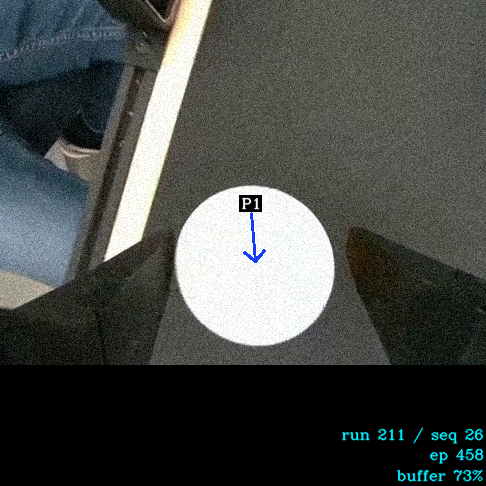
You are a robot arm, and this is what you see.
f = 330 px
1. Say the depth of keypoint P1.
Close to 94 millimetres.
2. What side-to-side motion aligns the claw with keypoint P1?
Roughly 3 millimetres to the left.
